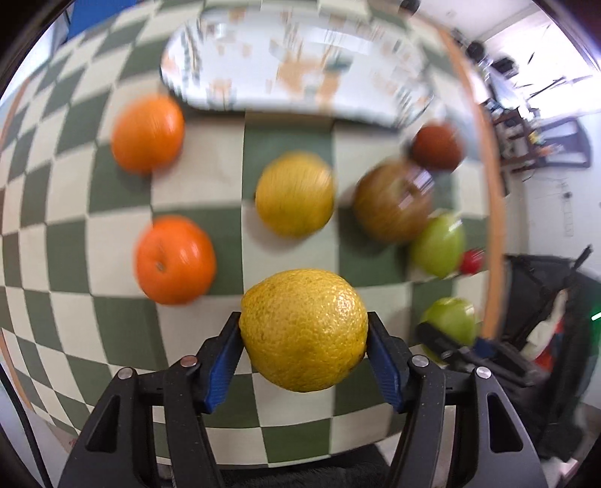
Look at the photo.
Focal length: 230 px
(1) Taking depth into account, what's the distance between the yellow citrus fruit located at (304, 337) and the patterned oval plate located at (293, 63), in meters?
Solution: 0.230 m
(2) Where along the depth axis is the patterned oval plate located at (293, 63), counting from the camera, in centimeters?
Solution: 16.4 cm
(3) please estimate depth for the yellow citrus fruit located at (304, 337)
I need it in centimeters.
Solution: 8.5 cm
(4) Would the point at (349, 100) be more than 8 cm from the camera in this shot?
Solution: Yes
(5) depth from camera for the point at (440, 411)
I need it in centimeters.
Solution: 4.7 cm
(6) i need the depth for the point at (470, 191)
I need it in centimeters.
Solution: 23.1 cm
